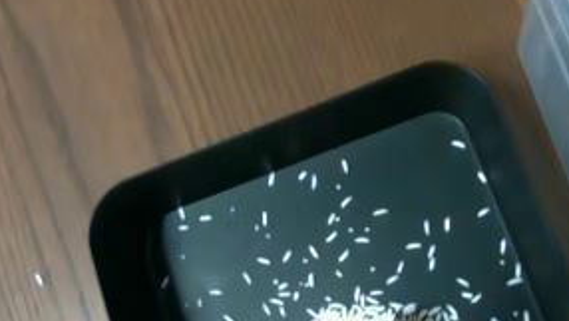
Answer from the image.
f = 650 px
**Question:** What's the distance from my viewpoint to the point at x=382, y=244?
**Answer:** 11.8 in

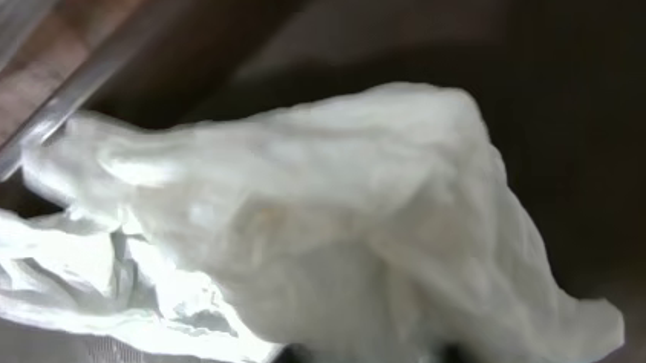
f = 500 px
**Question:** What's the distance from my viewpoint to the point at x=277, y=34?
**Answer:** 3.5 in

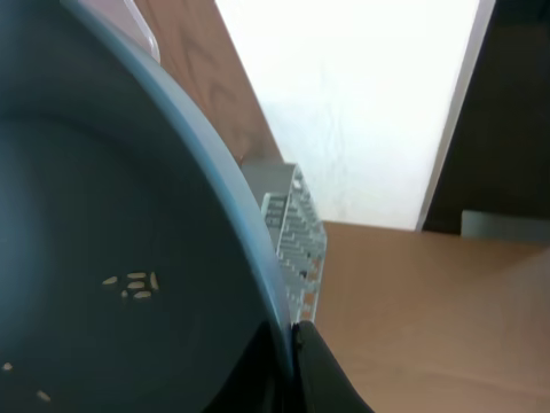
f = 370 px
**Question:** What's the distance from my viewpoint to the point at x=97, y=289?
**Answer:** 5.6 in

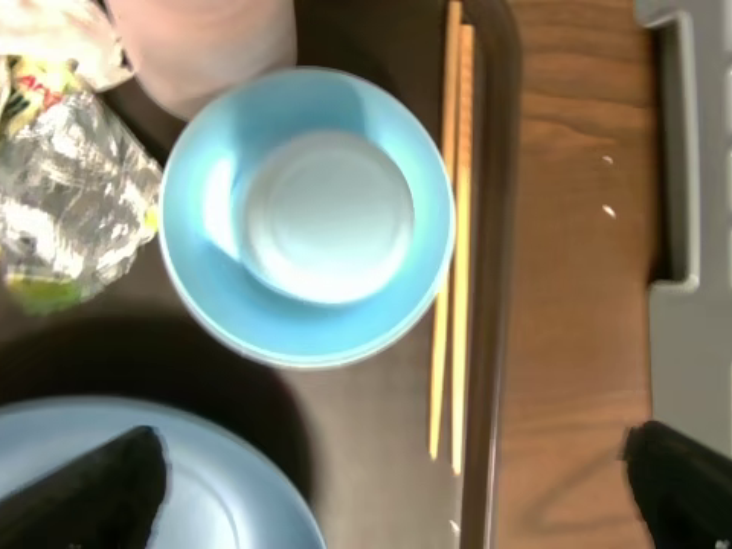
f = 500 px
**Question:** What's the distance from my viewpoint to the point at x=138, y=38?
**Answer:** 6.6 in

